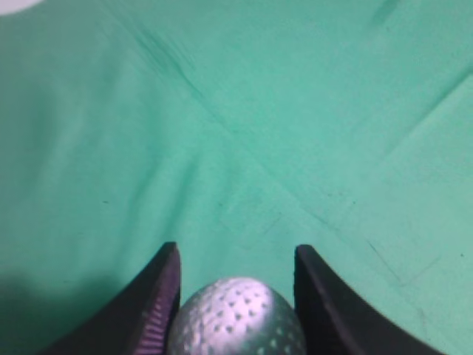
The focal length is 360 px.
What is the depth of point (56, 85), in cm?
29.3
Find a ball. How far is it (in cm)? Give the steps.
Pixel: (236, 319)
Edge pixels: (177, 316), (295, 316)
Size in the image = 295 − 177 = 118 px
Actual size ≈ 3.2 cm
Distance = focal length × actual size ÷ size in the image = 360 × 3.2 ÷ 118 = 9.8 cm
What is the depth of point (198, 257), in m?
0.232
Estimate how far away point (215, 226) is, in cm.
24.1
